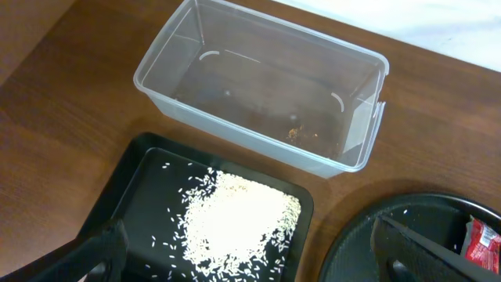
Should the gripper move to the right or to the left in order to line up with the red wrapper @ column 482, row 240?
right
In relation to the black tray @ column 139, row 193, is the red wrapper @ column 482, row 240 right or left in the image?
right
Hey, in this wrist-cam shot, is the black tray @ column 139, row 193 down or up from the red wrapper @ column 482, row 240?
up
